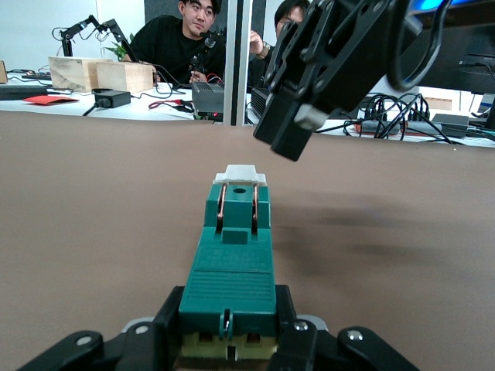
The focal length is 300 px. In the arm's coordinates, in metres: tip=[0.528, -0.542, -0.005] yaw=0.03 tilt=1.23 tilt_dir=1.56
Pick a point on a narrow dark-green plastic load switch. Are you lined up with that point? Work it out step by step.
Narrow dark-green plastic load switch: pixel (232, 267)
Spot straight below the gripper: (231, 302)
Offset right in the picture ≈ -0.001 m
Offset up in the picture ≈ -0.004 m
Picture right, in the arm's axes = (cos(yaw), sin(yaw)) = (cos(0.03), sin(0.03)) = (1.000, 0.030)
Picture up, in the arm's axes = (-sin(yaw), cos(yaw)) = (-0.030, 1.000)
Move = offset right × picture right + offset up × picture up = -0.001 × (1.000, 0.030) + (-0.004) × (-0.030, 1.000) = (-0.001, -0.004) m
New position = tip + move = (0.528, -0.542) + (-0.001, -0.004) = (0.527, -0.546) m
Length of the move = √((-0.001)² + (-0.004)²) = 0.004 m
Lined up (within 0.02 m)? 0.004 < 0.02, so yes
